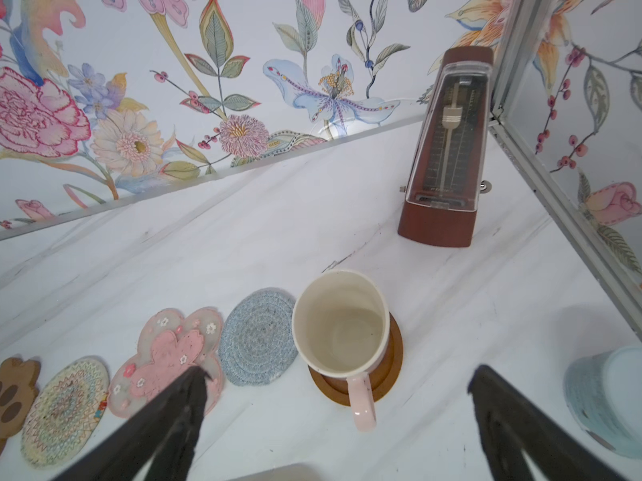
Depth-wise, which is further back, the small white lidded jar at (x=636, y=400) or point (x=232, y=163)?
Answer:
Point (x=232, y=163) is the more distant one.
